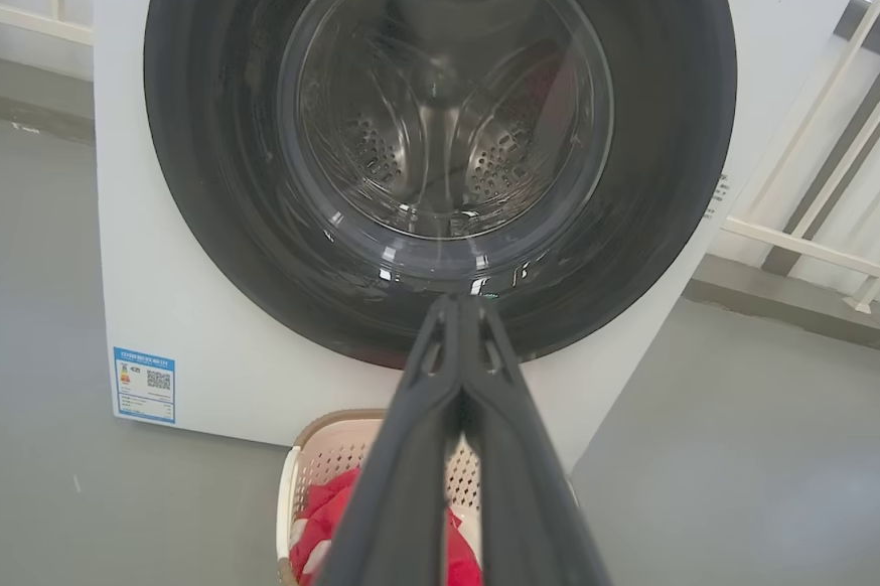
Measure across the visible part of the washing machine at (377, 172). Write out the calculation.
Real span ≈ 60.9 cm
Edges: (98, 172), (751, 172)
Apparent span = 751 - 98 = 653 px
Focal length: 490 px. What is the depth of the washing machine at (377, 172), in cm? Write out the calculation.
Distance = focal length * real span / apparent span = 490 * 60.9 / 653 = 45.7 cm
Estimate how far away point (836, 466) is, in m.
0.91
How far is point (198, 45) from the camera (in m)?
0.36
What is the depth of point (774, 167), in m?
1.42
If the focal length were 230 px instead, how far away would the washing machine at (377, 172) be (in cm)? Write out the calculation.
Distance = focal length * real span / apparent span = 230 * 60.9 / 653 = 21.5 cm
